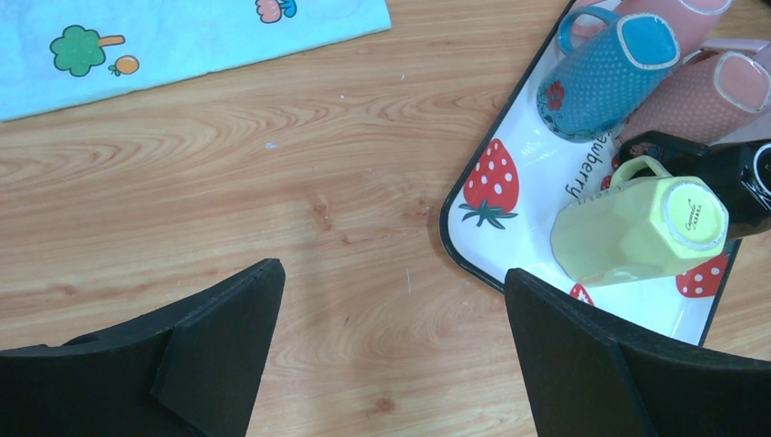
Question: Taking the strawberry-print tray at column 531, row 172 as the fixed target, in which direction, right or left, must the black mug at column 729, row 164 travel within the frame?
Answer: Left

Question: In image coordinates, is the black mug at column 729, row 164 located right or left of the blue mug at column 611, row 70?
Answer: Right

Question: I need the image direction: is the blue mug at column 611, row 70 up or down from the black mug at column 729, row 164 in this shot?
Answer: Up

